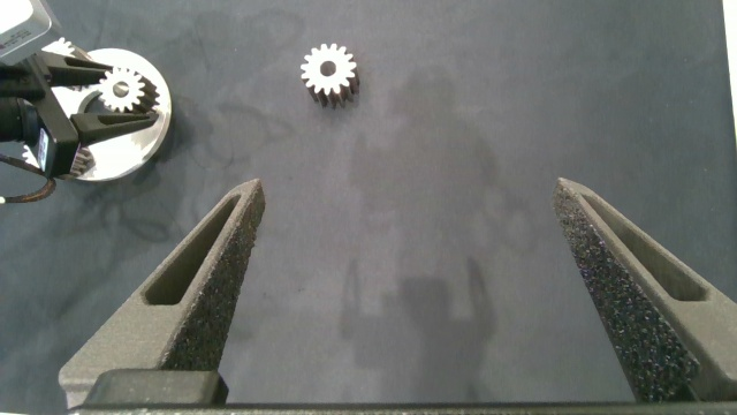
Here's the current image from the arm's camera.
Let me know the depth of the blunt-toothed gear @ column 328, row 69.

34.3 centimeters.

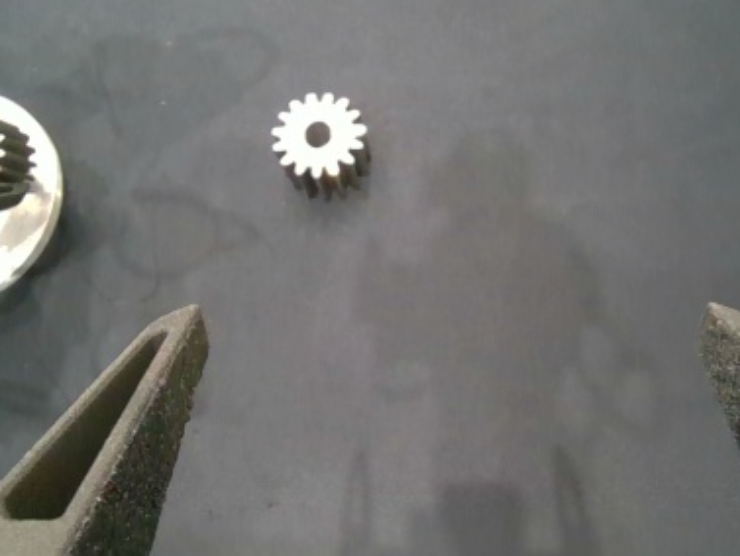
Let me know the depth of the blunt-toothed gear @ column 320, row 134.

35.1 centimeters.

